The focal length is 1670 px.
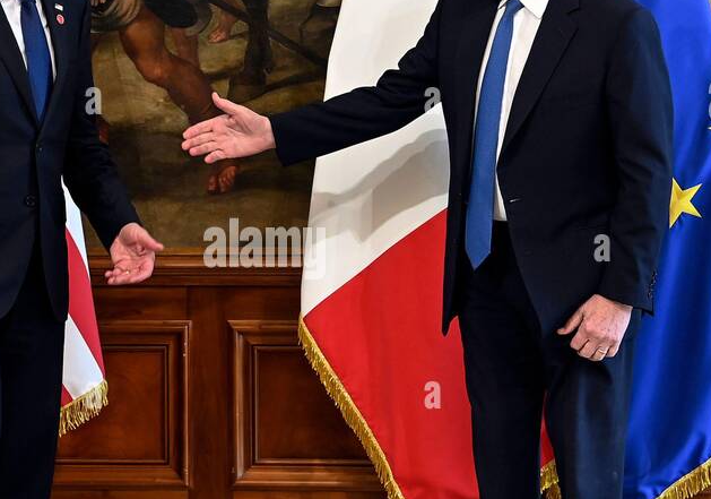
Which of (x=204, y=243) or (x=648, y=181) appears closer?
(x=648, y=181)

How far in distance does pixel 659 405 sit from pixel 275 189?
1308 millimetres

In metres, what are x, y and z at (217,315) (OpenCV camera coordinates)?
(-0.42, 0.20, 5.03)

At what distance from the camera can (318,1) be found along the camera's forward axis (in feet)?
16.6

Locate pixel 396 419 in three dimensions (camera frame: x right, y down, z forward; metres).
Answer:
(0.11, 0.48, 4.72)

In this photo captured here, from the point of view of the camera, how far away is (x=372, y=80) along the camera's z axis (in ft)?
15.5

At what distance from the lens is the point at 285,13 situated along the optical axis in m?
5.07

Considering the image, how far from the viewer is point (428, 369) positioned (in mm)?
4701

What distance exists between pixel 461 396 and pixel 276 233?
80 cm

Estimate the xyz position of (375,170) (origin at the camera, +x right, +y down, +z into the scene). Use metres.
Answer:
(0.06, -0.22, 4.73)

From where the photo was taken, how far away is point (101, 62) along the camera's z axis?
5.07 m

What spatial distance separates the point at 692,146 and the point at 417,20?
0.83 metres

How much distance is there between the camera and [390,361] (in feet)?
15.5

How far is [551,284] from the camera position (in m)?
4.03

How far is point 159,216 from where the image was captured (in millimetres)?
5063

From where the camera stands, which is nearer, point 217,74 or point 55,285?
point 55,285

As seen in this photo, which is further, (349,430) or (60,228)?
(349,430)

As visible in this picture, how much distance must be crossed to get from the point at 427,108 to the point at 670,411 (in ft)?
3.57

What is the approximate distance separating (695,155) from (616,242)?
758 mm

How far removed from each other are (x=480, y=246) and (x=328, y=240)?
74 centimetres

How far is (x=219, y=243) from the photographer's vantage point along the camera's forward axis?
503 centimetres
